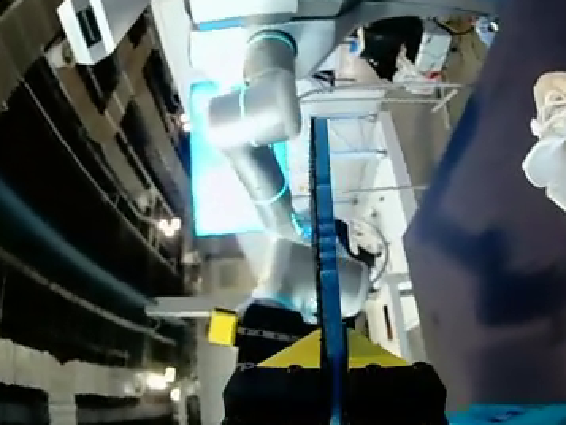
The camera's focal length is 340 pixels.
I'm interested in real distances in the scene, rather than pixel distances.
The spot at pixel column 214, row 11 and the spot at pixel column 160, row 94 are 6.0 meters apart.
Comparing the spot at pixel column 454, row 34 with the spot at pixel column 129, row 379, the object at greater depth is the spot at pixel column 129, row 379.
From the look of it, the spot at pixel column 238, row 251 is 6.8 meters from the camera.
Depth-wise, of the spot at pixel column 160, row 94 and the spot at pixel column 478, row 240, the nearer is the spot at pixel column 478, row 240.
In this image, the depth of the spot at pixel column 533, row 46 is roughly 0.4 meters.
